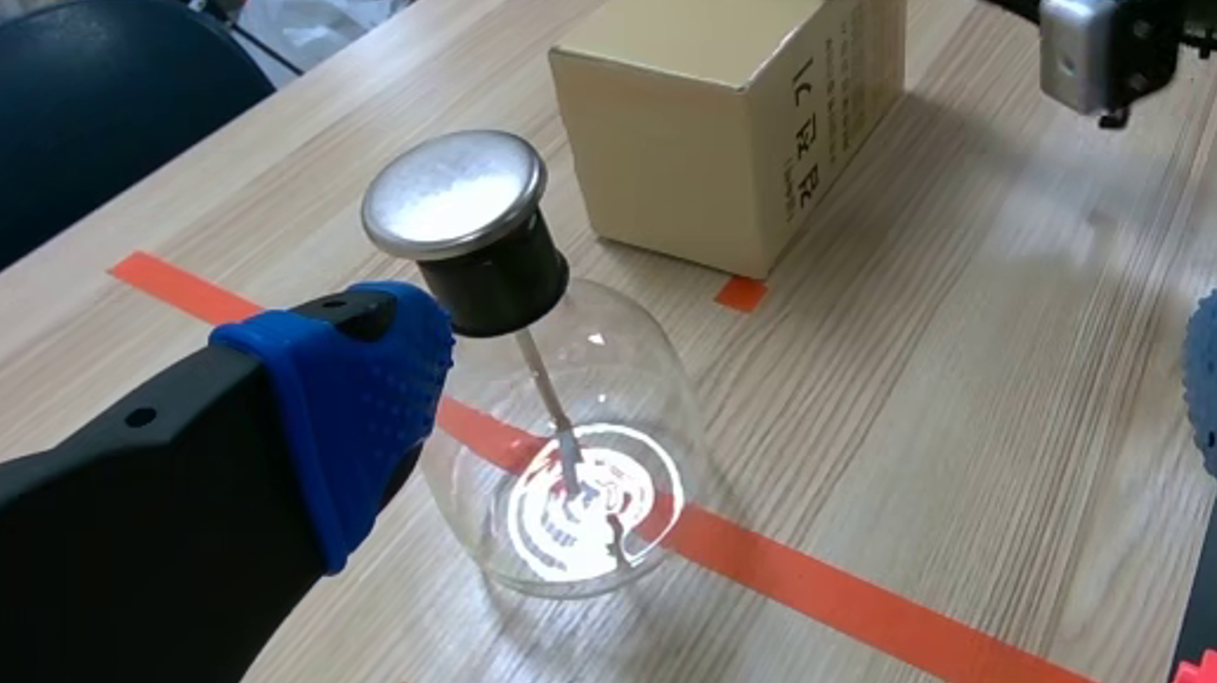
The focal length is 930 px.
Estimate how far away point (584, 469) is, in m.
0.291
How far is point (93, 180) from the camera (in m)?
0.564
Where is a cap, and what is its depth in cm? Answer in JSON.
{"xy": [450, 206], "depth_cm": 24.0}
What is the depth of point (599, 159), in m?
0.431
